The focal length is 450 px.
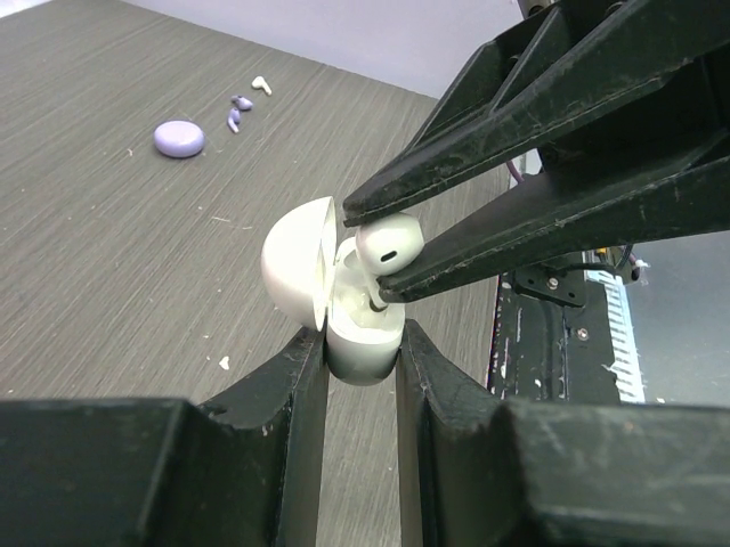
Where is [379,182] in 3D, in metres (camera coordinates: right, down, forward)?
(0.003, -0.021, 0.100)

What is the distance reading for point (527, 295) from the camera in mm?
419

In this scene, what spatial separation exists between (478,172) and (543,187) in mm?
35

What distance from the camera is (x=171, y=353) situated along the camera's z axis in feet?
1.04

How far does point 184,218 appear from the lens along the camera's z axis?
16.04 inches

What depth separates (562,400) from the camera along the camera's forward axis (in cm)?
34.8

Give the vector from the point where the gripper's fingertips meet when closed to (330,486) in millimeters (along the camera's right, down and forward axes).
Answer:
(-20, 115, 128)

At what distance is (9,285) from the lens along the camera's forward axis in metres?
0.33

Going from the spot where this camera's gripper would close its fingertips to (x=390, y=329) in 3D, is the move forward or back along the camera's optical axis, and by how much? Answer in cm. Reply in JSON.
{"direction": "back", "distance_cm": 3.6}

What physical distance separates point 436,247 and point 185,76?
58.3 centimetres

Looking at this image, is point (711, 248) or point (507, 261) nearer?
point (507, 261)

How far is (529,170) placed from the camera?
56.5cm

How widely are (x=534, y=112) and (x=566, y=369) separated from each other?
329 mm

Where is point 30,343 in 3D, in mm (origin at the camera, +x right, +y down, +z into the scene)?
(-230, 47, 303)

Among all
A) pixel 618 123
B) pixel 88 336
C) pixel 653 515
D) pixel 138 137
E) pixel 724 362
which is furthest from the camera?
pixel 138 137

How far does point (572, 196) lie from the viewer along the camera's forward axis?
3.89 inches

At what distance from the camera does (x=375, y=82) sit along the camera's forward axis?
26.08 inches

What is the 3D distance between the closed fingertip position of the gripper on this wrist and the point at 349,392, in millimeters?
185

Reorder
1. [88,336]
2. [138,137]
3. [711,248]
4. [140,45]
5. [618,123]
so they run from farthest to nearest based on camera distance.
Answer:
1. [140,45]
2. [711,248]
3. [138,137]
4. [88,336]
5. [618,123]

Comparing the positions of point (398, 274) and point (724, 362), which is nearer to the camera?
point (398, 274)

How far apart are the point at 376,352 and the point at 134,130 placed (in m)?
0.48

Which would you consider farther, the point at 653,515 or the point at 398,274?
the point at 398,274

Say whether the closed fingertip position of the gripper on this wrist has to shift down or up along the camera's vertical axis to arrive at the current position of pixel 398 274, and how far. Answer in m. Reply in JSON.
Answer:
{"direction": "up", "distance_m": 0.017}

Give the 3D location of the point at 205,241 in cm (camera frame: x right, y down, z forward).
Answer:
(-14.1, -3.0, 39.3)

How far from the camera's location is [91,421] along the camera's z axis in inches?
1.30

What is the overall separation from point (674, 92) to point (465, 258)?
6.8cm
